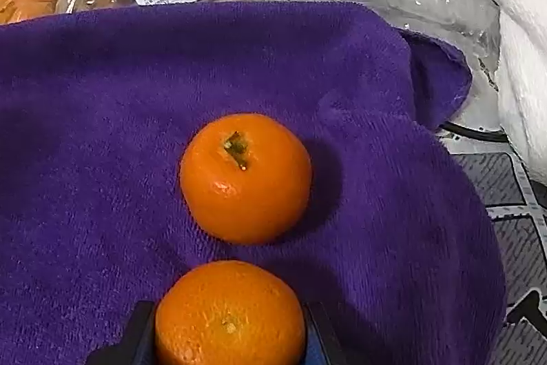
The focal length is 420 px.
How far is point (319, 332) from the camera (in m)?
0.099
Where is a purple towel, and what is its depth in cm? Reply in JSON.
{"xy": [28, 165], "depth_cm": 17.3}
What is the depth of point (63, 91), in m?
0.197
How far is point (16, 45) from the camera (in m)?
0.190
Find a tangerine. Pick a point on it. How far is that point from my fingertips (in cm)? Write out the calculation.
Where the fingertips would meet: pixel (232, 323), depth ≈ 12.9 cm
Tangerine: pixel (229, 334), depth ≈ 9.8 cm
Forward = object depth - fingertip depth = 9.8 - 12.9 = -3.1 cm
Right of the fingertips ≈ -0.1 cm
Down from the fingertips ≈ -0.6 cm
Total distance = sqrt(forward^2 + right^2 + down^2) = sqrt((-3.1)^2 + (-0.1)^2 + (-0.6)^2) = 3.2 cm
